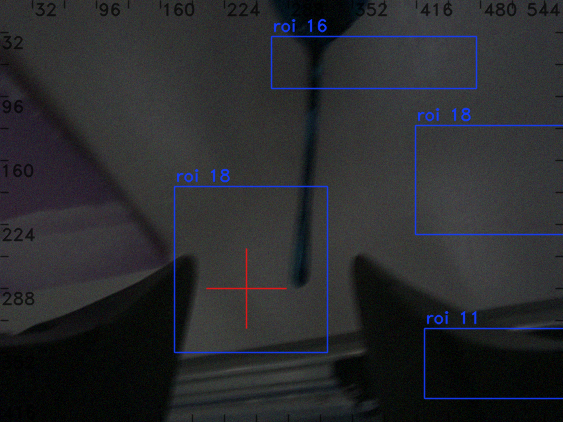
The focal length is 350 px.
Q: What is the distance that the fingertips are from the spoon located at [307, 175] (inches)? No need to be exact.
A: 2
